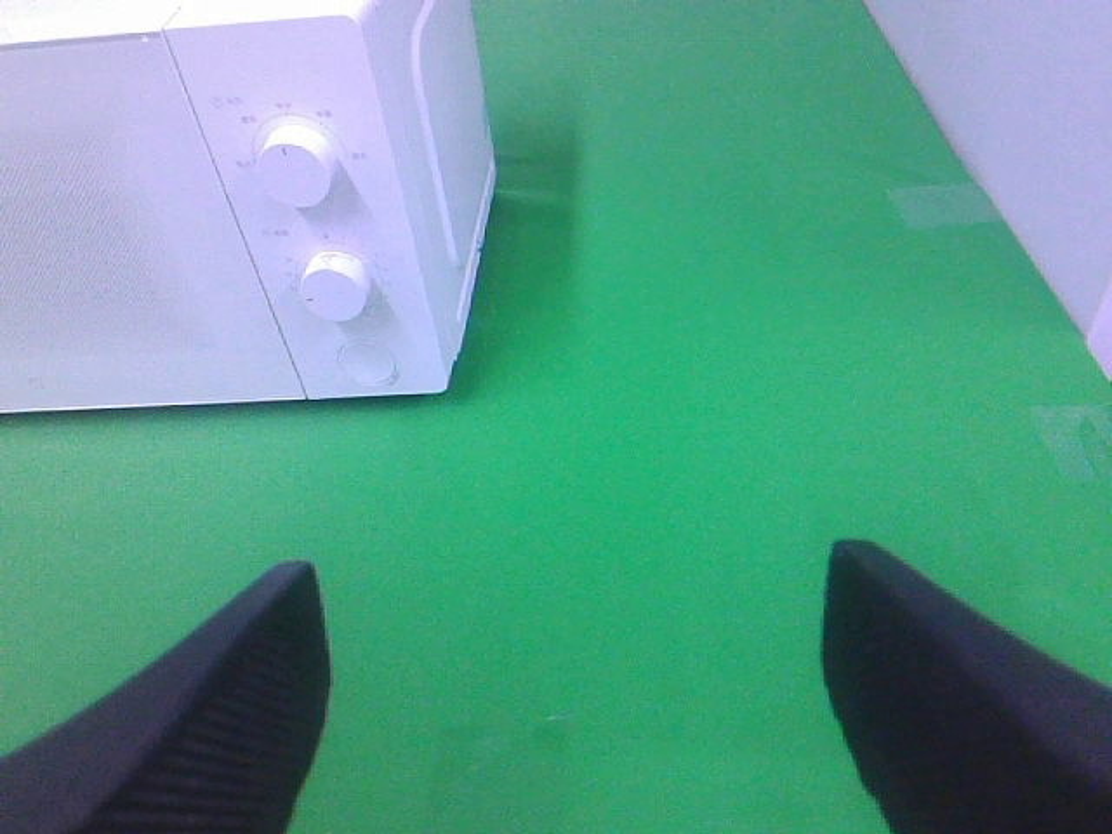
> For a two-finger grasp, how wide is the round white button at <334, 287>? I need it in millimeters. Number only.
35
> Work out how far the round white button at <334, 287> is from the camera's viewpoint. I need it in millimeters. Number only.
470
